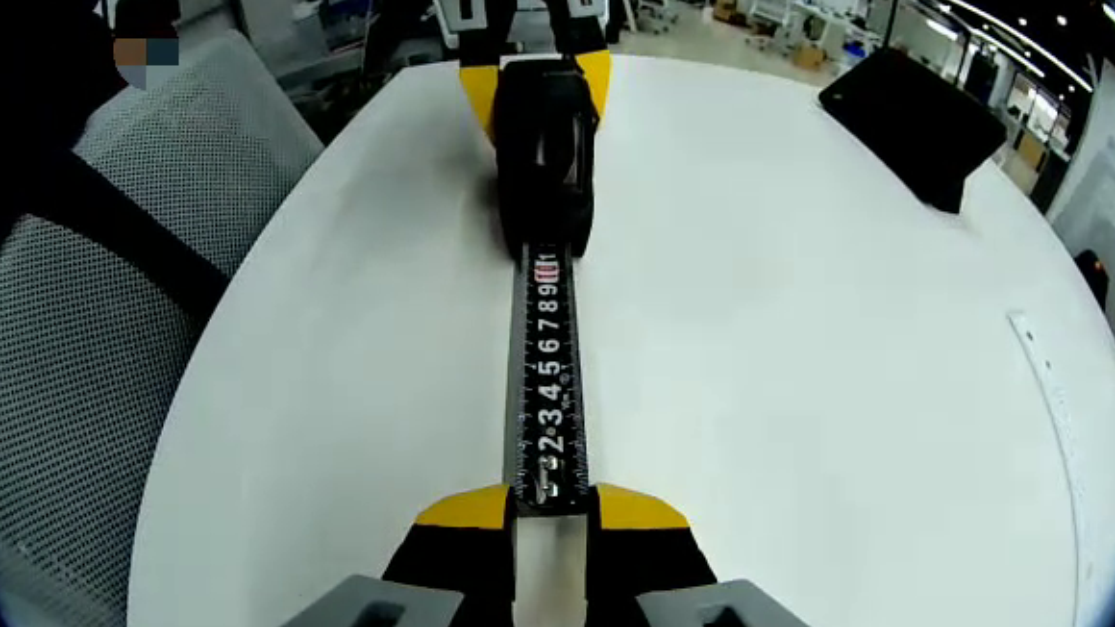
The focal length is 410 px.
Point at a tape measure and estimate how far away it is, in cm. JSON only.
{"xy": [550, 479], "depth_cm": 11.8}
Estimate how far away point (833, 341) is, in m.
0.167
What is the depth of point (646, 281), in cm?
19.7
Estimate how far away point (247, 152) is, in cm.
25.0
